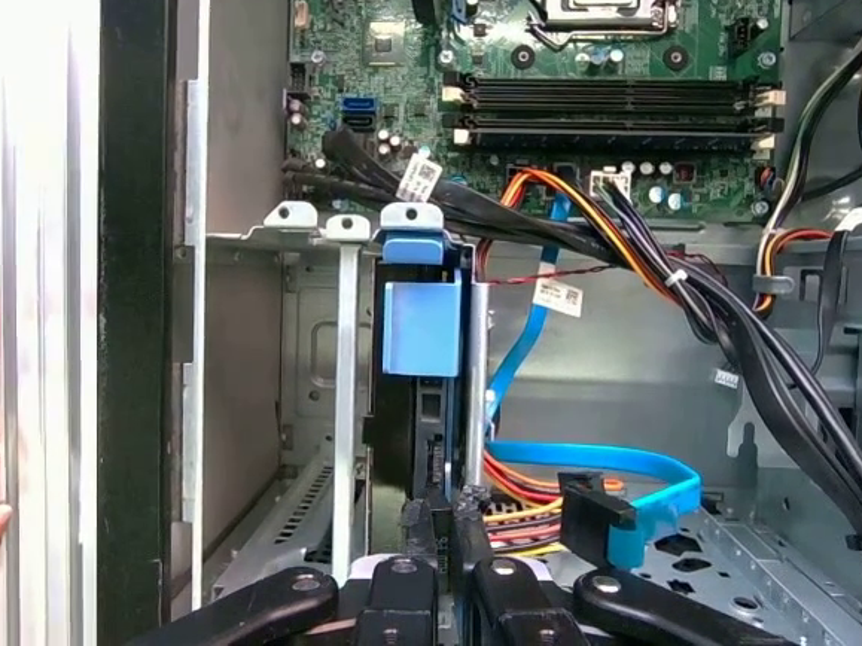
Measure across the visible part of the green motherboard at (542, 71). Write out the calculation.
Real size ≈ 24.0 cm
Opposite edges: (292, 66), (779, 77)
Apparent size = √((779 − 292)² + (77 − 66)²) = 487 px
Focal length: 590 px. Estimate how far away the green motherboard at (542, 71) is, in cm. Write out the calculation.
Depth = focal length × real size / apparent size = 590 × 24.0 / 487 = 29.1 cm
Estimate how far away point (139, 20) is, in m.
0.151
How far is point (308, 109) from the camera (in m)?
0.304
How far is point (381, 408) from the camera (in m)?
0.171
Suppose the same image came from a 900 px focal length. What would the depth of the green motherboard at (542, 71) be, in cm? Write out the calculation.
Depth = focal length × real size / apparent size = 900 × 24.0 / 487 = 44.4 cm
